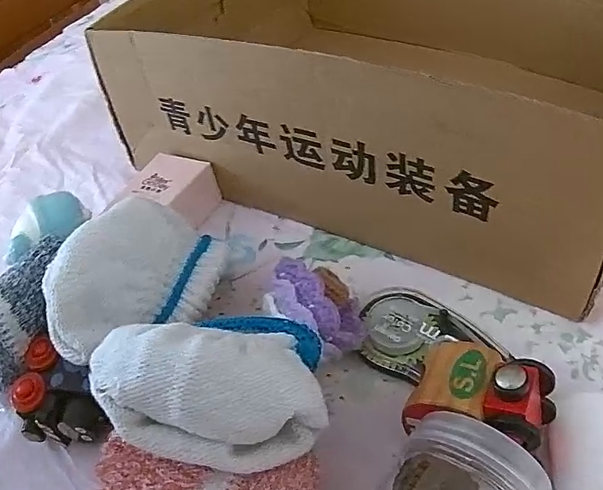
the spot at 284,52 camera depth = 23.9 cm.
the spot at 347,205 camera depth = 28.4 cm.
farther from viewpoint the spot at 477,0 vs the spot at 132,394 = The spot at 477,0.
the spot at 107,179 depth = 37.9 cm.
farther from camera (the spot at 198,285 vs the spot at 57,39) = The spot at 57,39.
